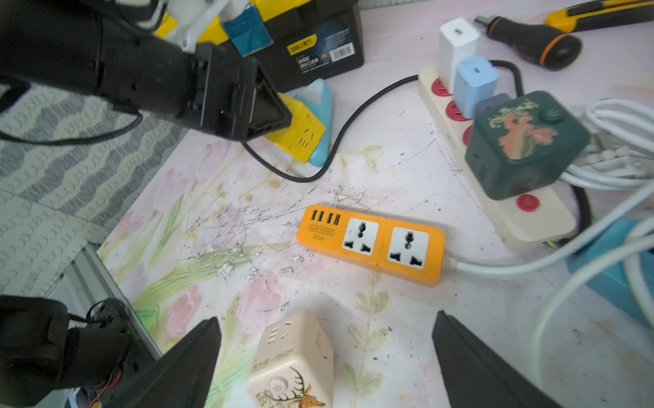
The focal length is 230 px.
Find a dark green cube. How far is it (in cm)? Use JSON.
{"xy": [528, 140], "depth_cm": 16.9}
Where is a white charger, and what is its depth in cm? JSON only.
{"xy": [456, 46], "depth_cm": 24.1}
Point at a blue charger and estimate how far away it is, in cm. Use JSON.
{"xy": [475, 84], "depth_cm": 23.0}
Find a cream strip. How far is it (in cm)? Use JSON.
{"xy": [513, 218], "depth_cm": 20.4}
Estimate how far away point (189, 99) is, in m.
0.197
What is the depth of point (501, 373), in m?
0.063
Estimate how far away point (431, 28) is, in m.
0.407
